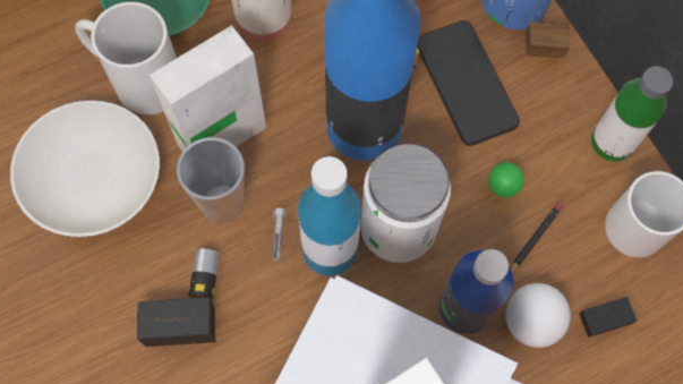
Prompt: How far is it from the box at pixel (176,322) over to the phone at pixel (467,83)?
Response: approx. 428 mm

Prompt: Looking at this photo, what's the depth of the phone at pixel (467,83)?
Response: approx. 1059 mm

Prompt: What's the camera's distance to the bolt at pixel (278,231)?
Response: approx. 993 mm

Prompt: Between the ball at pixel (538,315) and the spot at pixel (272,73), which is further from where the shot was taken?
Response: the spot at pixel (272,73)

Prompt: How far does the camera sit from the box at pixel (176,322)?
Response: approx. 922 mm

